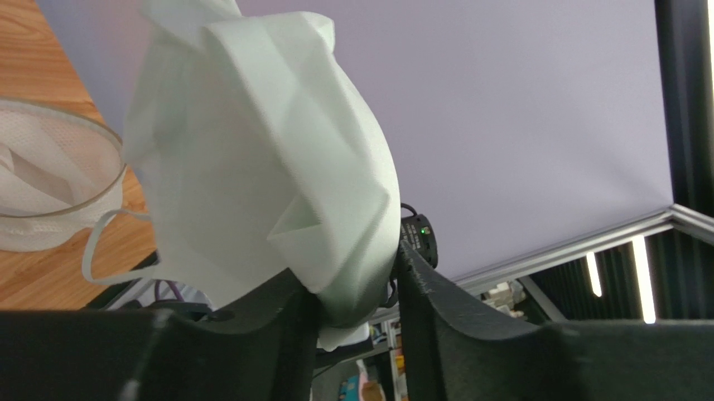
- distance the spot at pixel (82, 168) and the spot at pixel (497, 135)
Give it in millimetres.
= 645
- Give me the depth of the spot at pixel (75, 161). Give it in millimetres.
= 441
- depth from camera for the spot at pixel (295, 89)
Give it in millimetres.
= 106
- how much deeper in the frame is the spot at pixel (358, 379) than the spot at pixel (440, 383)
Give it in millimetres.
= 3676
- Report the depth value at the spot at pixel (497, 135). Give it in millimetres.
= 668
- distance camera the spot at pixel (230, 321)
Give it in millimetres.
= 70
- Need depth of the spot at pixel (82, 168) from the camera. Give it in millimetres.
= 446
